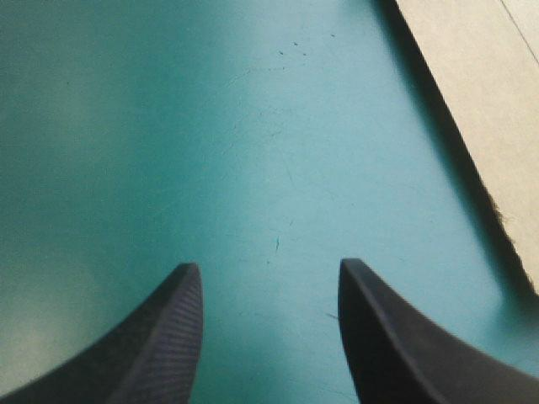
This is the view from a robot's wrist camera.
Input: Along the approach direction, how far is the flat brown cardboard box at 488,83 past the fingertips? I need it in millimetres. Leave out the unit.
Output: 201
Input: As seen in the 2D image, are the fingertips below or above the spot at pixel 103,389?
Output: above
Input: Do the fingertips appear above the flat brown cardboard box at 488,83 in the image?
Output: nope
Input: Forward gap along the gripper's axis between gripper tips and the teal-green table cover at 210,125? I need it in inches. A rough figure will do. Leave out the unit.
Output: 7
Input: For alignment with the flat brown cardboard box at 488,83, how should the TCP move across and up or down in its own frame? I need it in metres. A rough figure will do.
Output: 0.16 right, then 0.03 up
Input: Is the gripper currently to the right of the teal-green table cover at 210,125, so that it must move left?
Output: yep
